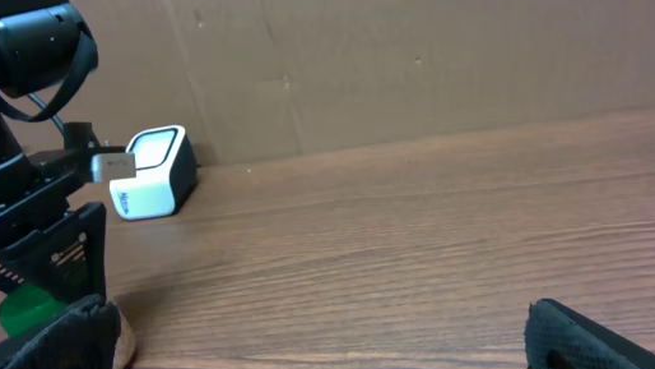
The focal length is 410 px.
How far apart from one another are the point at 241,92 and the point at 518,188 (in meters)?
0.409

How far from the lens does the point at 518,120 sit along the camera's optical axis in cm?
58.3

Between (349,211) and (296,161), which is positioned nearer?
(349,211)

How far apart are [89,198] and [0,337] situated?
0.307 metres

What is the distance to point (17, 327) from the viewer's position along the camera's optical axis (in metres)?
0.285

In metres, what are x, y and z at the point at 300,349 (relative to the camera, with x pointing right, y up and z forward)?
(-0.021, -0.126, 0.323)

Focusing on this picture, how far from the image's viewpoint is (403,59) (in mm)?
567

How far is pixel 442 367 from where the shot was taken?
11.19 inches

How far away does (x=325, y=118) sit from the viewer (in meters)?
0.627

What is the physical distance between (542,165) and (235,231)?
370 mm

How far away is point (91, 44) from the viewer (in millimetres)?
290

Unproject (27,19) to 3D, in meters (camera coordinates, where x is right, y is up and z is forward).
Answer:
(-0.188, 0.103, 0.253)

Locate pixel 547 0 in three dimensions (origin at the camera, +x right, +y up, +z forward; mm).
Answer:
(276, 231, 504)

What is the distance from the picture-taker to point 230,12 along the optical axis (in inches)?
22.46

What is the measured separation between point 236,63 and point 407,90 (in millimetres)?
253

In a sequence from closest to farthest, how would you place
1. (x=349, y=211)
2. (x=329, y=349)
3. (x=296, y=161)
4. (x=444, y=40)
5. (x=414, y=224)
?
(x=329, y=349) < (x=414, y=224) < (x=349, y=211) < (x=444, y=40) < (x=296, y=161)

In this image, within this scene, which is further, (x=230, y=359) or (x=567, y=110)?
(x=567, y=110)

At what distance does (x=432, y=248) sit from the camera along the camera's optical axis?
0.394 m

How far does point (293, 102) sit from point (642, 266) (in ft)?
1.518

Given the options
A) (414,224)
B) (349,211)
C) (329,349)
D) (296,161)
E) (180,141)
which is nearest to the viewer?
(329,349)

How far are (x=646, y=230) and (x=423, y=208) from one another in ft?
0.647

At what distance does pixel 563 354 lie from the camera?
8.1cm
